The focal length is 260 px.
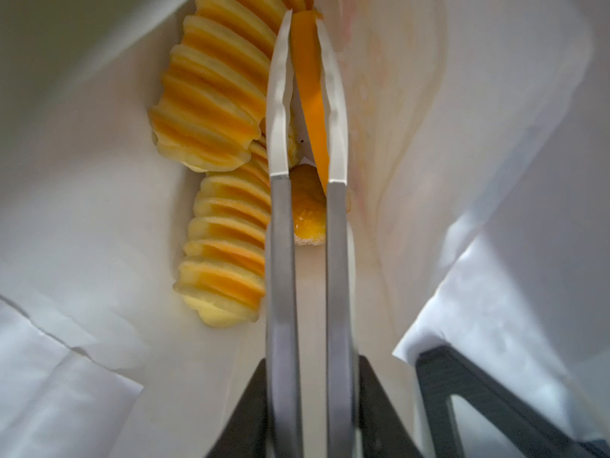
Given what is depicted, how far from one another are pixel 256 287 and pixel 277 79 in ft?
0.400

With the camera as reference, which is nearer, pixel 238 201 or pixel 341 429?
pixel 341 429

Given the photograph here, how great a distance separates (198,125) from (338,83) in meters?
0.114

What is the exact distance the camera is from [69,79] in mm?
147

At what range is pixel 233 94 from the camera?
16.7 centimetres

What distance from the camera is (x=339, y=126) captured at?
0.088 meters

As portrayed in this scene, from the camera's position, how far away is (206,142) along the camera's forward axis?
0.171 meters

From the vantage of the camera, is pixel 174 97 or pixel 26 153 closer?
pixel 26 153

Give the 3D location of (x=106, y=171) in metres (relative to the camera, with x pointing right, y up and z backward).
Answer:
(-0.128, 0.035, -0.167)

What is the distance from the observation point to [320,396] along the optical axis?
165 millimetres

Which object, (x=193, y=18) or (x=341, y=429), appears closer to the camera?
(x=341, y=429)

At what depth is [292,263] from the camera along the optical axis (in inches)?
3.07

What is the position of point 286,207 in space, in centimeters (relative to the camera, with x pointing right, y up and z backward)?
(-0.6, 0.6, -8.2)

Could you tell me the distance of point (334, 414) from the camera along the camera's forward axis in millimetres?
66

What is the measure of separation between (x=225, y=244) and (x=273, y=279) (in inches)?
4.14

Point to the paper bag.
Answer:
[55, 221]

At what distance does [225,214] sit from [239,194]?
1.7 centimetres

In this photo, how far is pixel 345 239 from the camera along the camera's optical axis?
0.261ft
